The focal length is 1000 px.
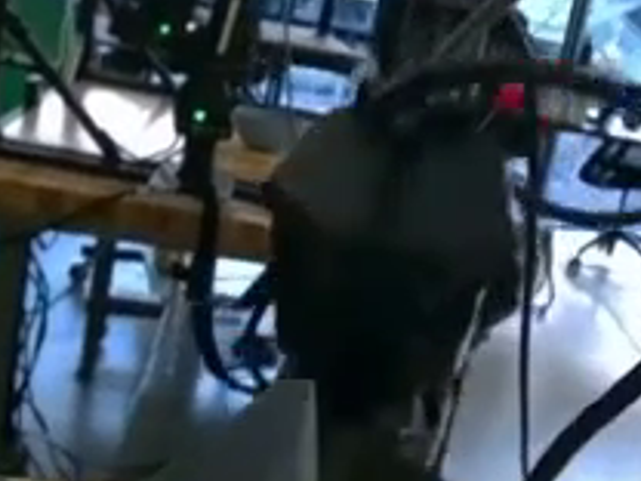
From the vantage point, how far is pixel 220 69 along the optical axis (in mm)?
1662

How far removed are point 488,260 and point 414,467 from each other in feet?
0.190

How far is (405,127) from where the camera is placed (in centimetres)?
27.1

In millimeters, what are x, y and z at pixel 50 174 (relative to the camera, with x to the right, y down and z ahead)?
(-409, -101, 1593)

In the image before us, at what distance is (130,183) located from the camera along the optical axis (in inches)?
63.50

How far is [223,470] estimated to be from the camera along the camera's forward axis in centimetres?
8.2

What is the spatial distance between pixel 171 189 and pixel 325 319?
1.364 metres

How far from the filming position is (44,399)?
2.476m

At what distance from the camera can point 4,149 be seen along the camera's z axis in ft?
5.434

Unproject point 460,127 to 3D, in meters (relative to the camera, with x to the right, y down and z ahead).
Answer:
(0.039, -0.031, 0.273)

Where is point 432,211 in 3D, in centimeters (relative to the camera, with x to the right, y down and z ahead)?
(2.8, -0.7, 24.8)

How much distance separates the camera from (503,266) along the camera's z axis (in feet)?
0.824

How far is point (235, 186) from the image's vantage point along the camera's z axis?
162.7 cm

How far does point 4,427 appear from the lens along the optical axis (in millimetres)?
1684
